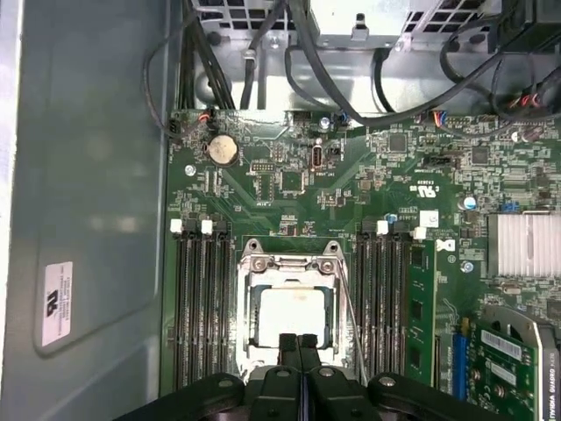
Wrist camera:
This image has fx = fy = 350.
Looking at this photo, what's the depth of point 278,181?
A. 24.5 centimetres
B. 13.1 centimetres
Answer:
A. 24.5 centimetres
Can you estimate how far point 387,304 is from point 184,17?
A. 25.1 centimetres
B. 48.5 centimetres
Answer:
A. 25.1 centimetres
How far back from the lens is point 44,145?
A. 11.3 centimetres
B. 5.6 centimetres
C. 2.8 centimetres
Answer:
A. 11.3 centimetres
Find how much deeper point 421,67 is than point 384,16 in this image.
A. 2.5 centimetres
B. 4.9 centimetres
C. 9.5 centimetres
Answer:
C. 9.5 centimetres
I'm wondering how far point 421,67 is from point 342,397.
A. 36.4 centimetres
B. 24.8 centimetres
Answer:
B. 24.8 centimetres
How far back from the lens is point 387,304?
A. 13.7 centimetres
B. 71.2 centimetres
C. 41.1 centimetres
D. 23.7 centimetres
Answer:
D. 23.7 centimetres
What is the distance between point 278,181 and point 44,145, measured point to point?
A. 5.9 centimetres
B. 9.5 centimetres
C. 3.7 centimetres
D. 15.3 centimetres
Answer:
D. 15.3 centimetres
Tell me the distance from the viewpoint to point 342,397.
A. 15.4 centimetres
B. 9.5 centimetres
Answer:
B. 9.5 centimetres
